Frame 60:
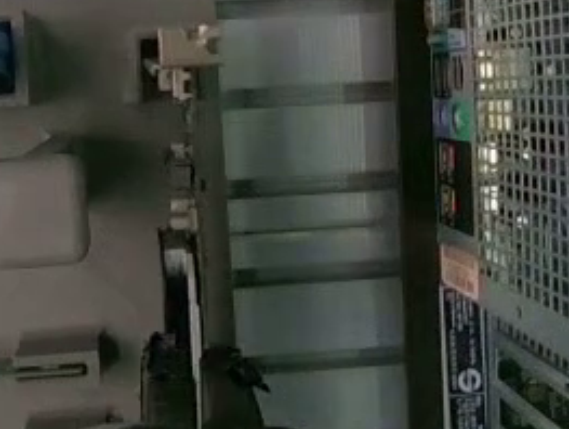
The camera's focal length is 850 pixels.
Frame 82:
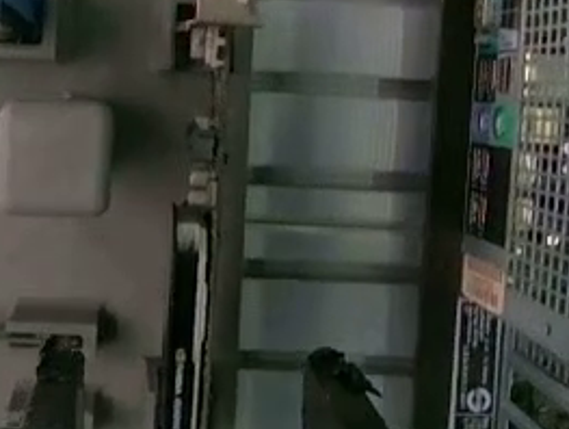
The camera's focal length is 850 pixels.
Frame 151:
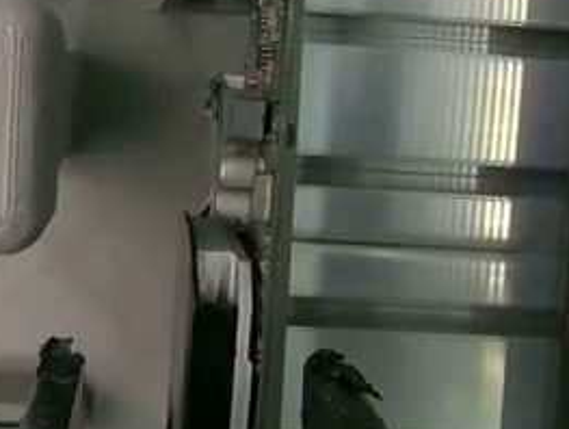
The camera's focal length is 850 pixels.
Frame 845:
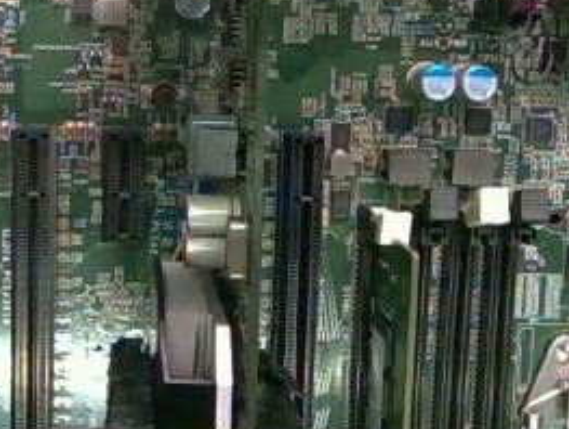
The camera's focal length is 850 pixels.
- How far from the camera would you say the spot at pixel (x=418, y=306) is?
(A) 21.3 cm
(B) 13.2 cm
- (A) 21.3 cm
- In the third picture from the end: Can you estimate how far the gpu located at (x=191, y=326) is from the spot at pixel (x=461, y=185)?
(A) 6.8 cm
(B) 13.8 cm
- (B) 13.8 cm
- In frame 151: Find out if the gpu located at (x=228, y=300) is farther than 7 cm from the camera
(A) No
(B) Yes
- (B) Yes
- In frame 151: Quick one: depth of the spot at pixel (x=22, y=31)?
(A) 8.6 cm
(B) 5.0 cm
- (A) 8.6 cm
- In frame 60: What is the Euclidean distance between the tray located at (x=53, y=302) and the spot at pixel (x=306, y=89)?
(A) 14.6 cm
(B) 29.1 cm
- (A) 14.6 cm
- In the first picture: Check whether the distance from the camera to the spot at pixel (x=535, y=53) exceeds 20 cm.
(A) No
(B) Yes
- (B) Yes
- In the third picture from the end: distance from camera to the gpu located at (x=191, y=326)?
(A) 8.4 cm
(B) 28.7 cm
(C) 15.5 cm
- (B) 28.7 cm
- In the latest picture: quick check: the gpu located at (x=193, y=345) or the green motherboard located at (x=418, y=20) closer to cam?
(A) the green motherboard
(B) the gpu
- (B) the gpu
